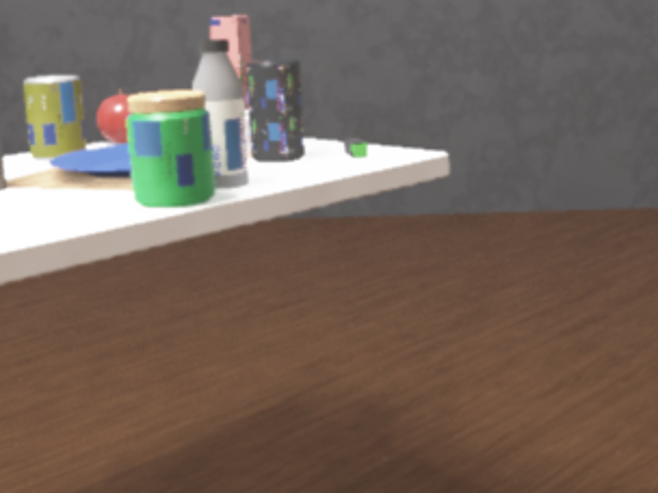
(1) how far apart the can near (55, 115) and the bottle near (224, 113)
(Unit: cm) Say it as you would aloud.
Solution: thirty-six centimetres
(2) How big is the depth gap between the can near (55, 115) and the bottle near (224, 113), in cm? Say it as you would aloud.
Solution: twenty-six centimetres
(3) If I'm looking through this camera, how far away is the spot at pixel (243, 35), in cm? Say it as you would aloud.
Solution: one hundred twenty-six centimetres
